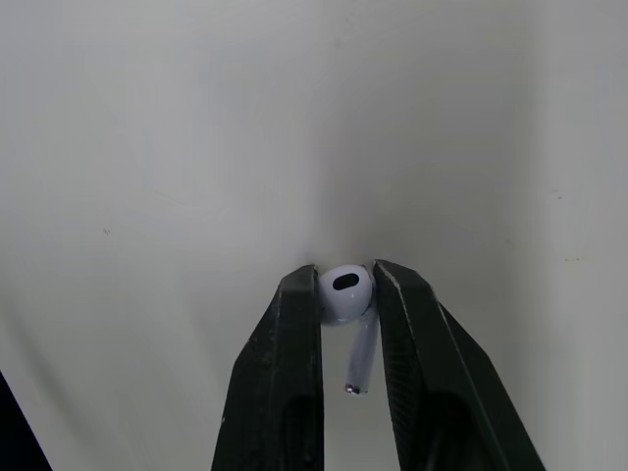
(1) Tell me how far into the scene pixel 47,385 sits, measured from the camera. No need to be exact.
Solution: 6 in, roughly.
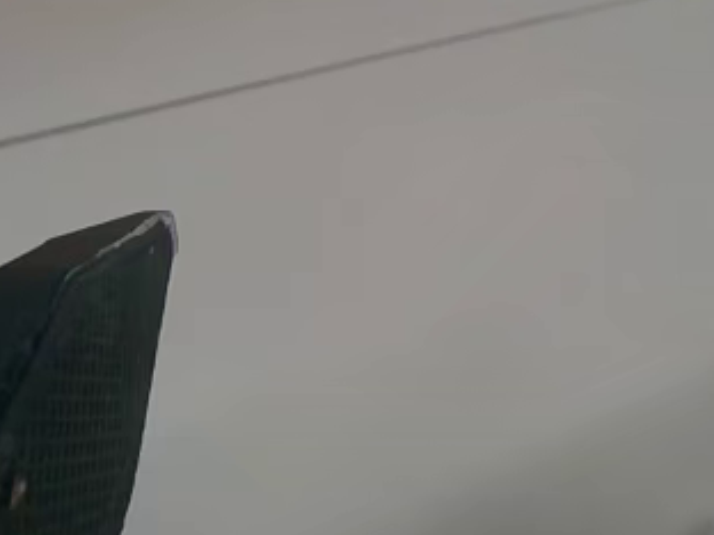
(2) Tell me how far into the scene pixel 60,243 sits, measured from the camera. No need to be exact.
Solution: 3 in, roughly.
